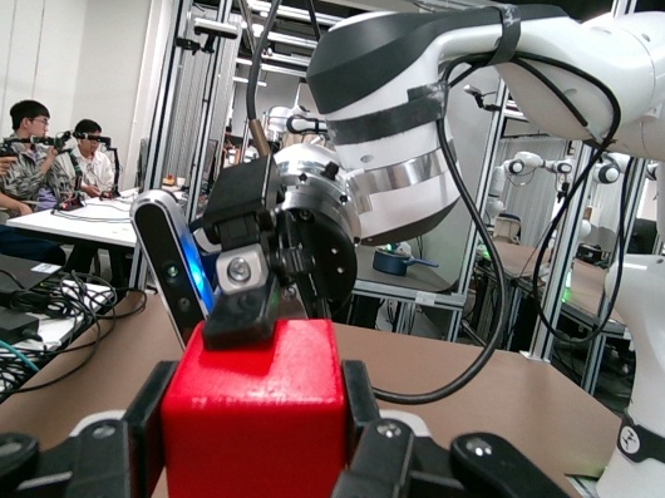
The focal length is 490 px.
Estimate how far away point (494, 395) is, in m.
1.099
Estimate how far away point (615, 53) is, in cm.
42.2
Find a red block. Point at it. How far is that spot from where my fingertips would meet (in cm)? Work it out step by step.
Where the fingertips would meet: at (259, 386), depth ~ 16.4 cm
Red block: at (254, 413), depth ~ 12.3 cm
Ahead = object depth - fingertip depth = 12.3 - 16.4 = -4.1 cm
Right of the fingertips ~ 0.1 cm
Down from the fingertips ~ -0.8 cm
Total distance = sqrt(ahead**2 + right**2 + down**2) = sqrt((-4.1)**2 + 0.1**2 + (-0.8)**2) = 4.2 cm
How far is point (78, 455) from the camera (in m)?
0.105
